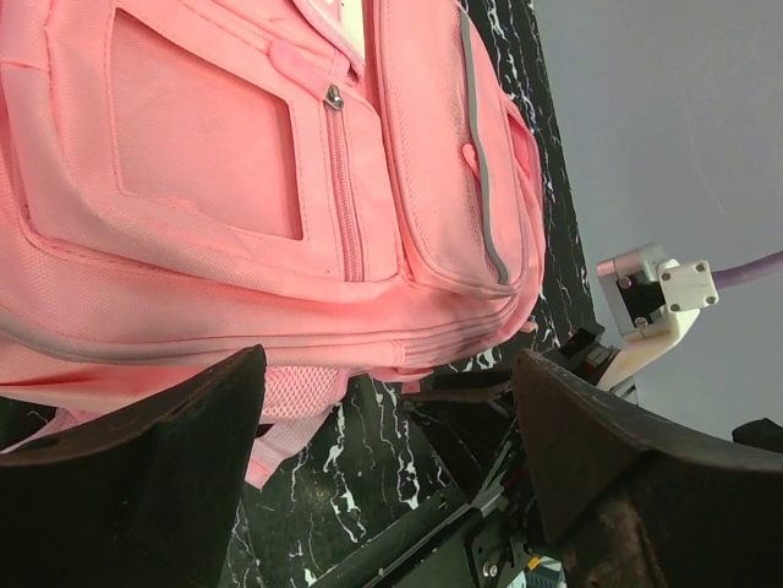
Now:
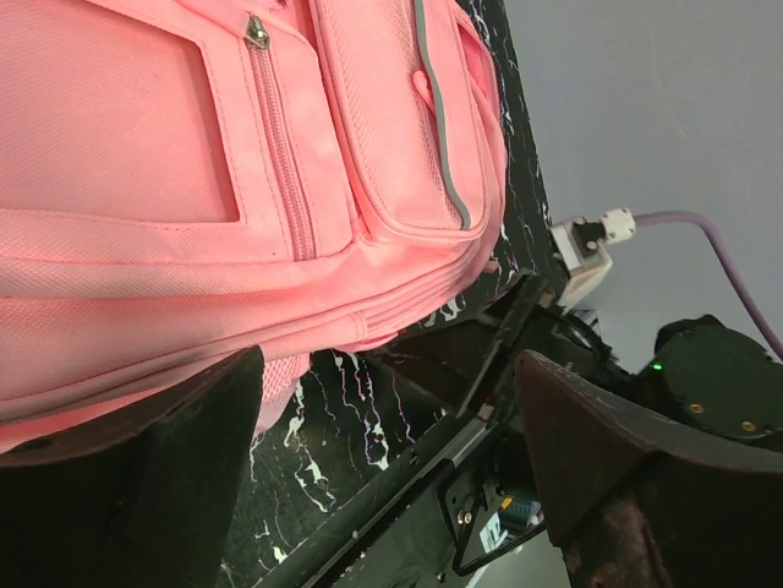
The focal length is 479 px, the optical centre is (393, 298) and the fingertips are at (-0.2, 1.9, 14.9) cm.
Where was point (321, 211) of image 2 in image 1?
[371, 243]
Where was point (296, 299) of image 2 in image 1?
[344, 315]
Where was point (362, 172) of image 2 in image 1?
[410, 218]
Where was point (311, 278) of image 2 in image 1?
[358, 298]
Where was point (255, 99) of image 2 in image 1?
[326, 148]
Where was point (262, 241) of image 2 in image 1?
[320, 260]
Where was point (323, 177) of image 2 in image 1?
[376, 216]
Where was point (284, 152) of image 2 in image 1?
[345, 192]
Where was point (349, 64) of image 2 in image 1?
[406, 130]
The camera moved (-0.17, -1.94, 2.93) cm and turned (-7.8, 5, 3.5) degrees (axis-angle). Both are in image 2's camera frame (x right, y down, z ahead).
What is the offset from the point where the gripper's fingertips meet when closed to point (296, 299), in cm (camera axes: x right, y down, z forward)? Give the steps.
Match in image 1: (344, 315)
Lens distortion: small
With the camera's turn undone = (344, 315) rotated by (7.8, -5, -3.5) degrees = (300, 254)
Shift in y = 254 - 299 = -45 px
Pixels from centre = 254 - 298 = -44 px
Depth = (focal length * move down - pixels from centre * move ahead) / shift = (479 * (-1.94) - (-44) * 2.93) / (-45) = (-929.26 - (-128.92)) / (-45) = -800.34 / (-45) = 17.8 cm
Right of the camera = (x - centre x) * depth / focal length = (296 - 393) * 17.8 / 479 = -3.6 cm
Down from the camera = (y - centre y) * depth / focal length = (299 - 298) * 17.8 / 479 = 0.0 cm
From the fingertips = (right, down, depth) - fingertips = (-3.6, 0.0, 17.8) - (-0.2, 1.9, 14.9) = (-3.4, -1.9, 2.9) cm
Is that point where the fingertips would close? no
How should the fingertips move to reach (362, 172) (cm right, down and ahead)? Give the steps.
Match in image 1: (410, 218)
Lens distortion: small
With the camera's turn undone = (410, 218) rotated by (7.8, -5, -3.5) degrees = (361, 149)
Shift in y = 149 - 172 = -23 px
Pixels from centre = 149 - 298 = -149 px
Depth = (focal length * move down - pixels from centre * move ahead) / shift = (479 * (-1.94) - (-149) * 2.93) / (-23) = (-929.26 - (-436.57)) / (-23) = -492.69 / (-23) = 21.4 cm
Right of the camera = (x - centre x) * depth / focal length = (362 - 393) * 21.4 / 479 = -1.4 cm
Down from the camera = (y - centre y) * depth / focal length = (172 - 298) * 21.4 / 479 = -5.6 cm
From the fingertips = (right, down, depth) - fingertips = (-1.4, -5.6, 21.4) - (-0.2, 1.9, 14.9) = (-1.2, -7.5, 6.5) cm
Is that point where the fingertips would close? no
